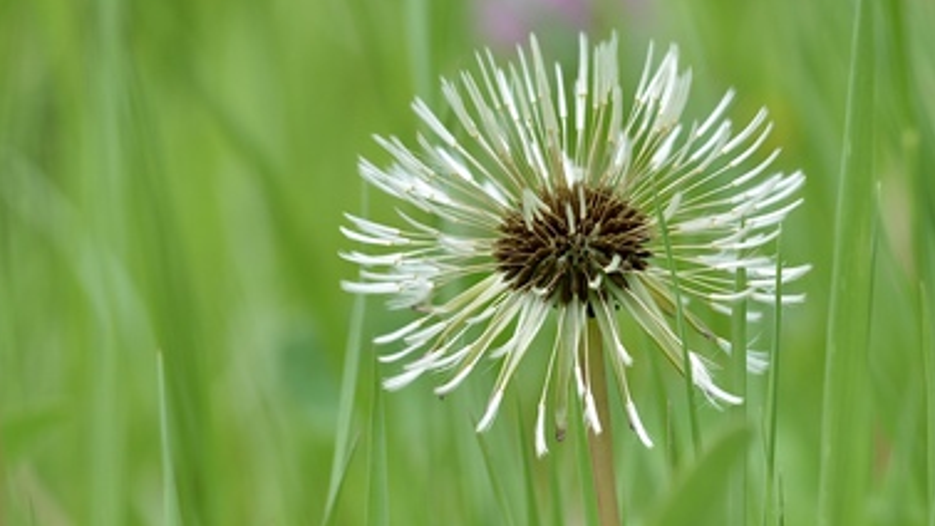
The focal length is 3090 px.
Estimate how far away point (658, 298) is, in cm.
29.3
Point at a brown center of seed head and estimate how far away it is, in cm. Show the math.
Position in the image: (574, 244)
Endpoints: (494, 256), (648, 231)
Size in pixels = sqrt((648 - 494)**2 + (256 - 231)**2) = 156 px
Actual size ~ 1.4 cm
Distance from the camera = focal length * actual size / size in pixels = 3090 * 1.4 / 156 = 27.7 cm
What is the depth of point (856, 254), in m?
0.281
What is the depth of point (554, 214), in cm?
28.7
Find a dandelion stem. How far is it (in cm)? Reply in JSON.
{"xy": [603, 457], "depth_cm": 27.3}
